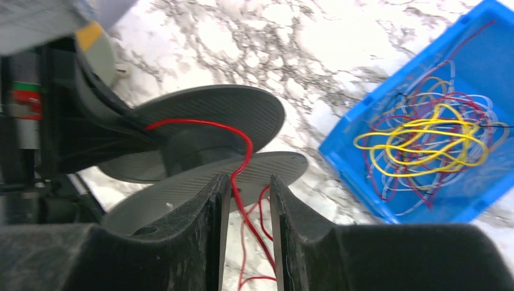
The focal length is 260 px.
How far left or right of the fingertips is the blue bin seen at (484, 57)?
The side-to-side move that centers the gripper on the blue bin seen at (484, 57) is 28.0 cm to the right.

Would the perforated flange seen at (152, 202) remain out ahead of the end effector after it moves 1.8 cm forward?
No

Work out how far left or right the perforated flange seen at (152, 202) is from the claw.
Compared with the fingertips, the perforated flange seen at (152, 202) sits off to the side by 7.0 cm to the left.

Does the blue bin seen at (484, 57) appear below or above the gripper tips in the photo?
The blue bin seen at (484, 57) appears above the gripper tips in the photo.

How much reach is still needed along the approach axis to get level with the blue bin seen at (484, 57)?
The approach depth from the fingertips to the blue bin seen at (484, 57) is about 20.4 cm.

